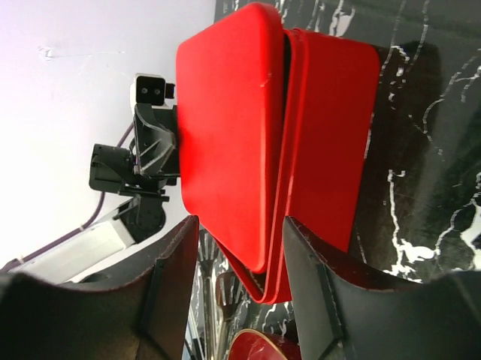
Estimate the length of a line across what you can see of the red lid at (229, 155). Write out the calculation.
Actual size ≈ 17.5 cm
Endpoints: (229, 16), (229, 251)
Apparent size = 251 - 16 = 235 px
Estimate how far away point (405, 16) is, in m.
0.16
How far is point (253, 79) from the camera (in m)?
0.18
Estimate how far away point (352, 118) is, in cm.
17.3
